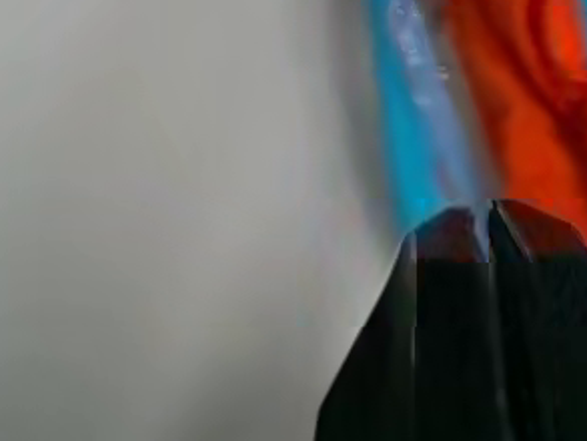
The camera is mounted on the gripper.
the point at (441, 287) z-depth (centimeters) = 6.8
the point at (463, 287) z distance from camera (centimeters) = 6.8
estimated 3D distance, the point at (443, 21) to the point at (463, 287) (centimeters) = 11.4
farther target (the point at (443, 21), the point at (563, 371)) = point at (443, 21)
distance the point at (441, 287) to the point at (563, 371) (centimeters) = 1.3
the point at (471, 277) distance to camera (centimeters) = 6.9
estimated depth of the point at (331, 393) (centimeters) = 6.7
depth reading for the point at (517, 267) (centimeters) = 7.0
